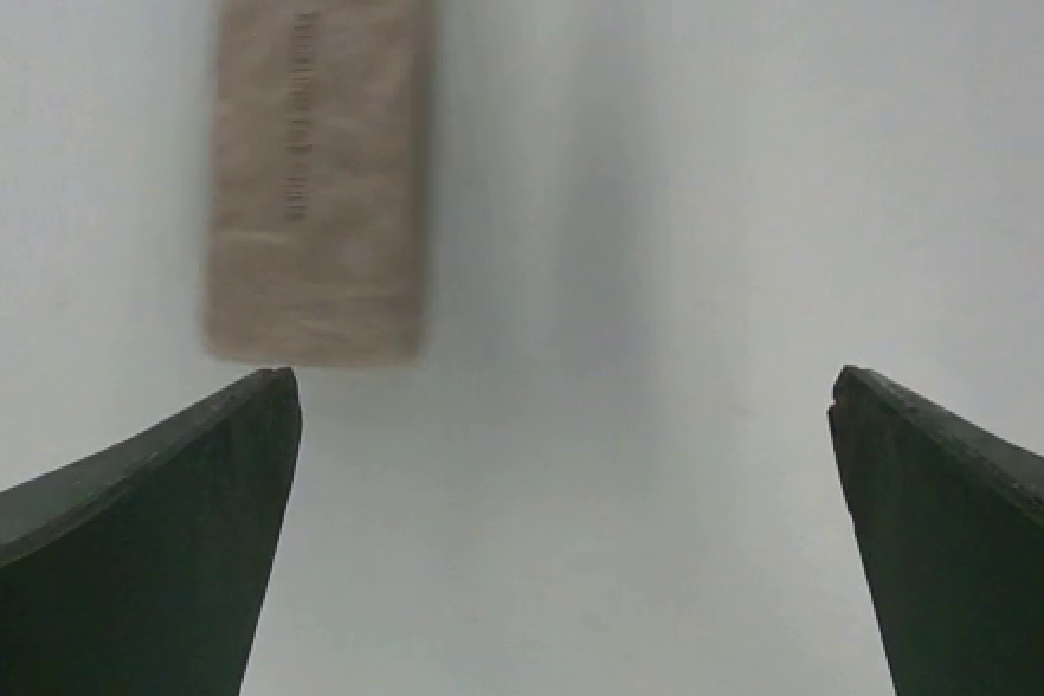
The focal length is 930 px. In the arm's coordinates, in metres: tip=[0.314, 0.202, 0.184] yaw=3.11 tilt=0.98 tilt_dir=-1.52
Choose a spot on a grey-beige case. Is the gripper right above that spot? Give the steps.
Grey-beige case: pixel (318, 114)
Where the gripper would land: (629, 381)
Offset right in the image ≈ -0.096 m
Offset up in the image ≈ 0.086 m
Image right, in the arm's axes = (cos(yaw), sin(yaw)) = (cos(3.11), sin(3.11)) = (-1.000, 0.032)
Image up, in the arm's axes = (-sin(yaw), cos(yaw)) = (-0.032, -1.000)
Move = offset right · image right + offset up · image up = -0.096 · (-1.000, 0.032) + 0.086 · (-0.032, -1.000) = (0.093, -0.089) m
Target = tip + move = (0.314, 0.202) + (0.093, -0.089) = (0.407, 0.113) m
Distance to move = √(0.093² + (-0.089)²) = 0.129 m
Lined up (within 0.02 m)? 0.129 ≥ 0.02, so no
